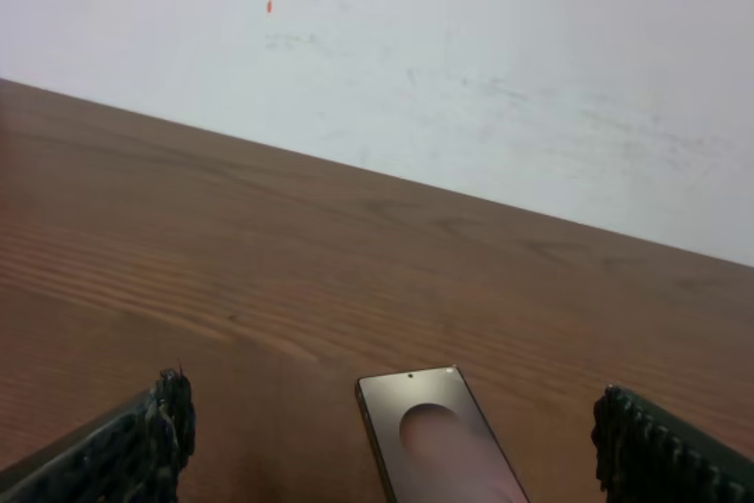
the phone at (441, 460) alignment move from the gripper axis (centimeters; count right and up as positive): [+2.3, -15.4]
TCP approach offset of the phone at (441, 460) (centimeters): 11.4
